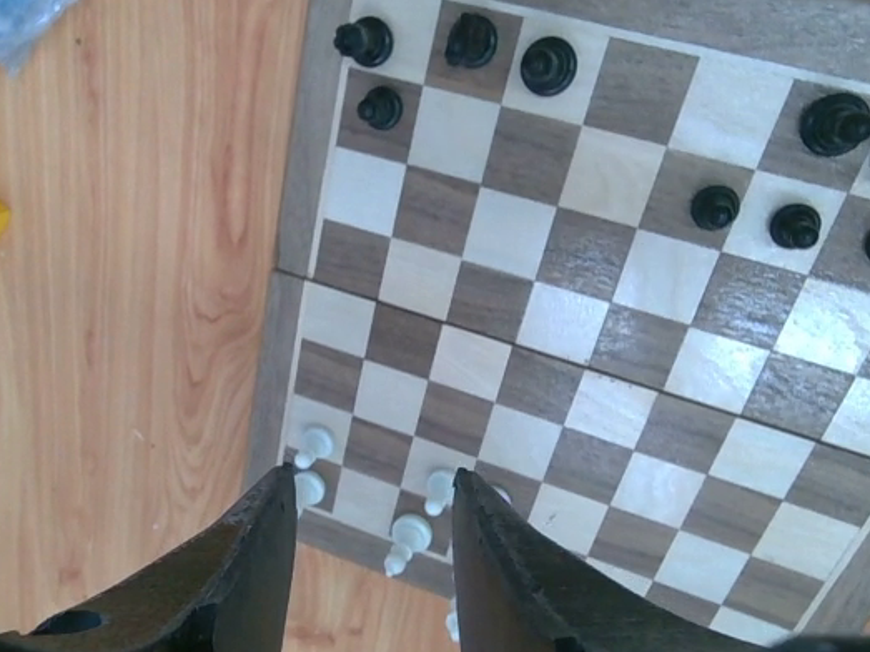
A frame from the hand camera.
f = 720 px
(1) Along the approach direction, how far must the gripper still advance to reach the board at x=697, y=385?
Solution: 10.1 cm
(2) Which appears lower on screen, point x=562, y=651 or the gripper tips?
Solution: Point x=562, y=651
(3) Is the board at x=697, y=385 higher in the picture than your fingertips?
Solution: Yes
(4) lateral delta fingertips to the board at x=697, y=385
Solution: Right 12.6 cm
